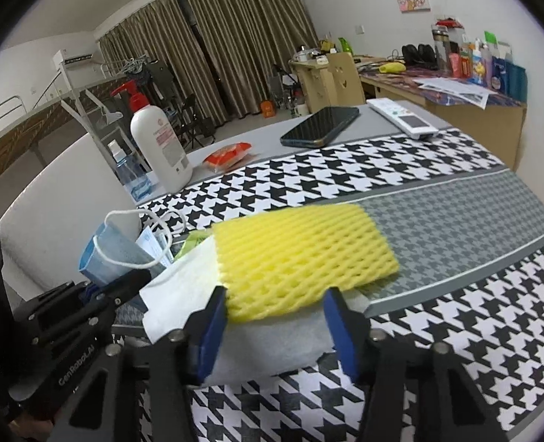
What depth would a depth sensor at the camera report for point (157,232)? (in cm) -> About 26.3 cm.
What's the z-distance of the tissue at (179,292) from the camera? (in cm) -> About 11.9 cm.
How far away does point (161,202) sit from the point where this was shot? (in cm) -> About 32.7 cm.
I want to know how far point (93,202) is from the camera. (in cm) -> About 19.4 cm.
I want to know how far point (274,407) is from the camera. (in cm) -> About 9.5 cm.
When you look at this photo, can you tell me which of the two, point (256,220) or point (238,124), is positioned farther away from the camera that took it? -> Point (238,124).
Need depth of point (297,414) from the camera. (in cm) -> About 8.9 cm.
